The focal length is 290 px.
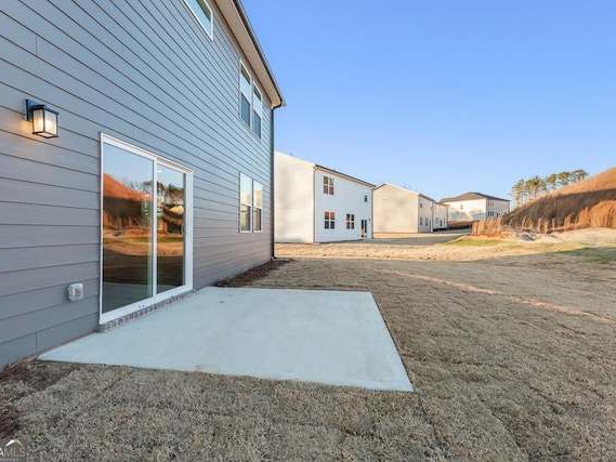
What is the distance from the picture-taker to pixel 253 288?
5.26m

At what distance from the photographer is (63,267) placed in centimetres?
254

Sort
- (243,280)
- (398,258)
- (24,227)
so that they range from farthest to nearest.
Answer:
(398,258)
(243,280)
(24,227)

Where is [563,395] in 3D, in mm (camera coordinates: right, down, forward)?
(1695, 1093, 1962)

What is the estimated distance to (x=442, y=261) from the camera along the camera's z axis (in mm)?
10283

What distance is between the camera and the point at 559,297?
503 centimetres

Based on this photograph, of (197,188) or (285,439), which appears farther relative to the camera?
(197,188)

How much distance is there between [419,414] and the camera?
5.59 feet

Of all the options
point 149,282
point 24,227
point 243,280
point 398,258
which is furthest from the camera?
point 398,258

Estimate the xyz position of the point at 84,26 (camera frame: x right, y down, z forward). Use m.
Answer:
(-2.12, -1.95, 2.75)

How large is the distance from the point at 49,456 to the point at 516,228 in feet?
75.9

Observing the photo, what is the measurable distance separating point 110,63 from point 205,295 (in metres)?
3.23

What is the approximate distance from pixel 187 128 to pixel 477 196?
53.5 metres

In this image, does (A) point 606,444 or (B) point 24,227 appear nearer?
(A) point 606,444

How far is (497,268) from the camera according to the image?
849 cm

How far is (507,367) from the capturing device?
2356 mm

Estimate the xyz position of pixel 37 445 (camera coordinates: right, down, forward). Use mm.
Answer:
(-1308, 1036, 1392)

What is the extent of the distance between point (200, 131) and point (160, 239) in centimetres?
213

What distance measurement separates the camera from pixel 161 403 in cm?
176

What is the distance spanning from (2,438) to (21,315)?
1.11 m

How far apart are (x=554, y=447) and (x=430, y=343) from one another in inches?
54.6

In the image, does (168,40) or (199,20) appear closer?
(168,40)

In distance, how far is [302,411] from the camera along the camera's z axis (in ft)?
5.60
